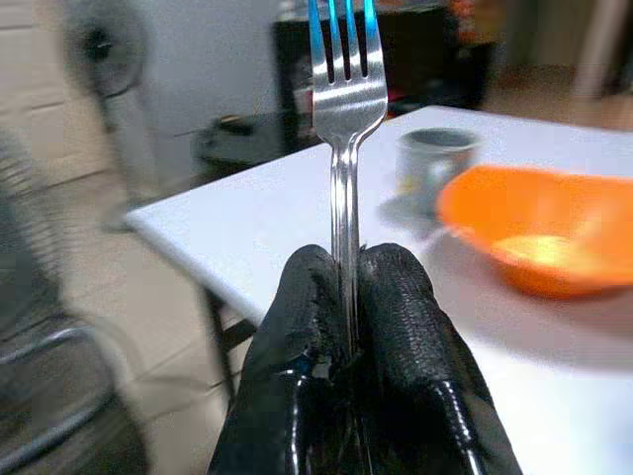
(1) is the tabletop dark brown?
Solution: No, the tabletop is white.
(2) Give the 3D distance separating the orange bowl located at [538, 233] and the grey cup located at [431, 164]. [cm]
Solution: 11.6 cm
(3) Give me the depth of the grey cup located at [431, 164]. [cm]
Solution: 38.2 cm
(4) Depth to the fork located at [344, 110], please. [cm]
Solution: 11.6 cm
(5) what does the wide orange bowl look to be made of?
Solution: It looks like plastic.
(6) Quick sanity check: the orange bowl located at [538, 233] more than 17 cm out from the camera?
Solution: Yes
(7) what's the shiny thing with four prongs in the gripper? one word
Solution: Fork
